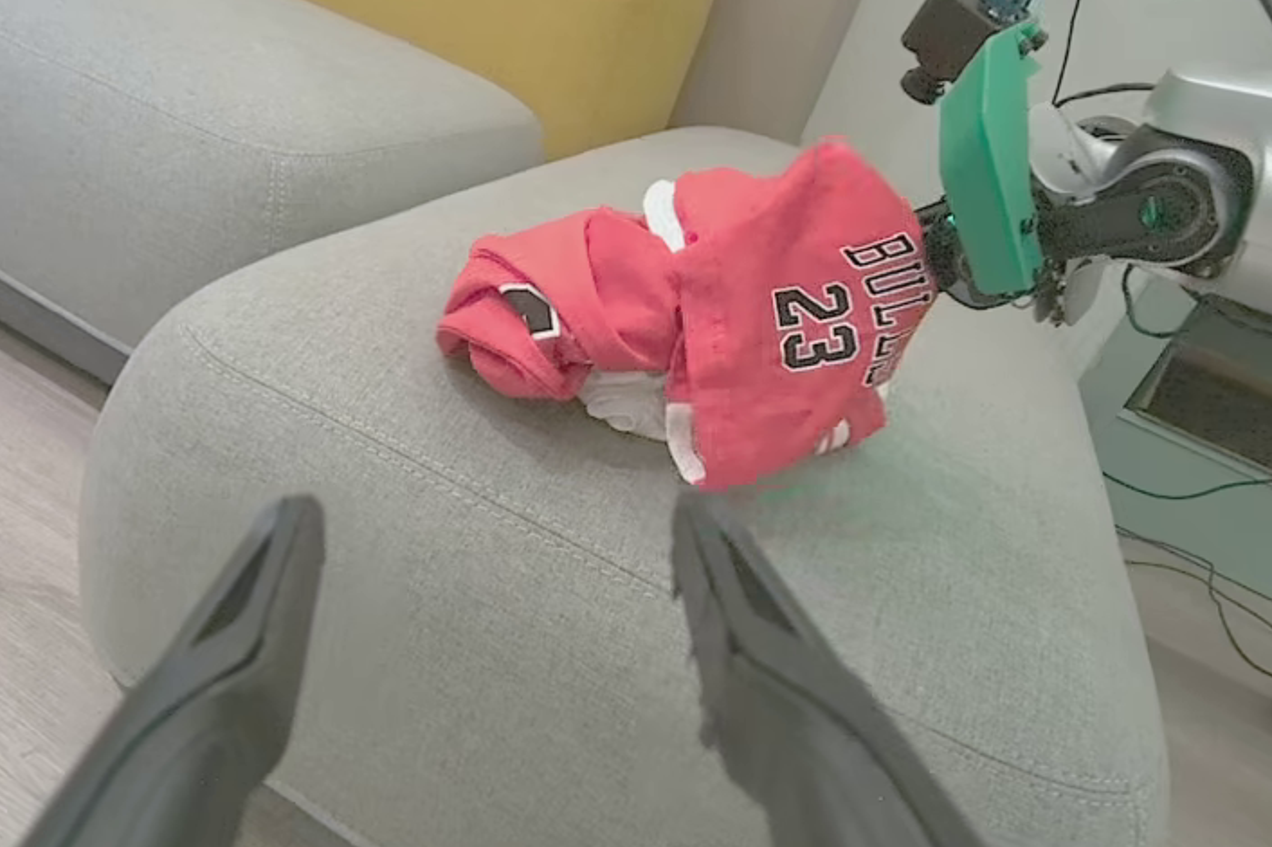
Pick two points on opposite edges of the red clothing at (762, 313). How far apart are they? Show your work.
Real span ≈ 19.3 cm
Edges: (506, 395), (925, 262)
Span in pixels = √((925 − 506)² + (395 − 262)²) = 440 px
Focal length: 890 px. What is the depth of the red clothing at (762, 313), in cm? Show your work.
Depth = focal length × real span / span in pixels = 890 × 19.3 / 440 = 39.0 cm
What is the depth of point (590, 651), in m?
0.374
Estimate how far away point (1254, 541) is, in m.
1.282
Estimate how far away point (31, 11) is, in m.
0.819
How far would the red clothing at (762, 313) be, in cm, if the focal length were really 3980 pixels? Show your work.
Depth = focal length × real span / span in pixels = 3980 × 19.3 / 440 = 174.6 cm
